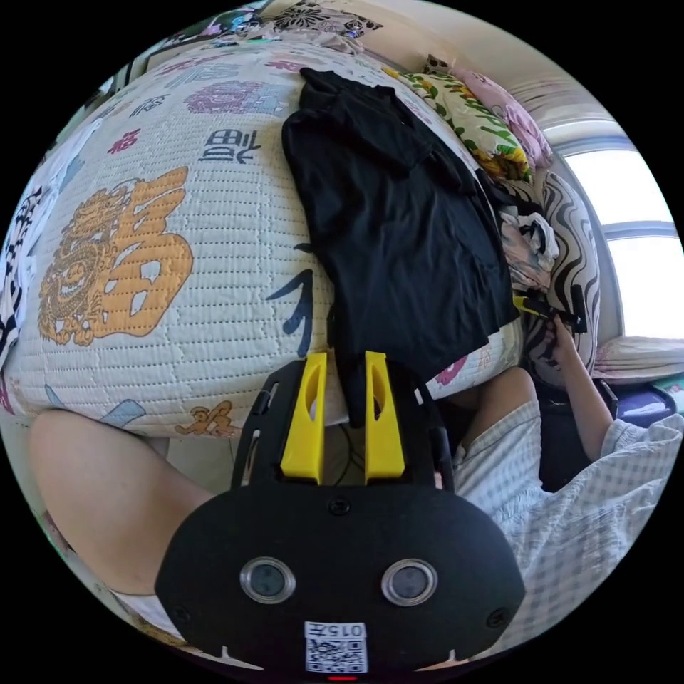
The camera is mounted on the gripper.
The black t-shirt @ column 399, row 236 has a depth from the camera of twenty-four centimetres.
The quilted bedspread @ column 179, row 284 has a depth from the camera of thirteen centimetres.
The spot at column 338, row 357 has a depth from the camera of twenty centimetres.
The spot at column 407, row 440 has a depth from the camera of seven centimetres.
The spot at column 296, row 289 has a depth from the camera of eighteen centimetres.
The spot at column 465, row 385 has a depth from the camera of thirty-six centimetres.
